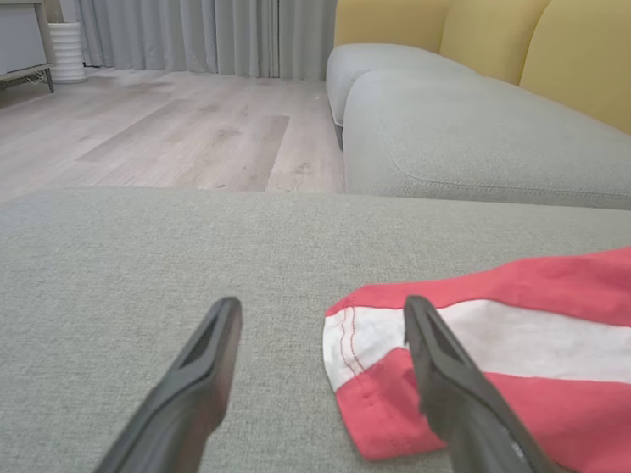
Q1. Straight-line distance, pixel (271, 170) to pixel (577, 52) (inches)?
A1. 39.2 inches

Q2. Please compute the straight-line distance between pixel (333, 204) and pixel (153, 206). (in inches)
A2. 6.3 inches

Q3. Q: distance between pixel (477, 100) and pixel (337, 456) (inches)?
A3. 37.0 inches

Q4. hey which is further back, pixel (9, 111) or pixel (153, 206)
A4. pixel (9, 111)

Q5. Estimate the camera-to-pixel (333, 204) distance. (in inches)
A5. 15.1 inches

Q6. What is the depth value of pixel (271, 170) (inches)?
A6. 60.7 inches

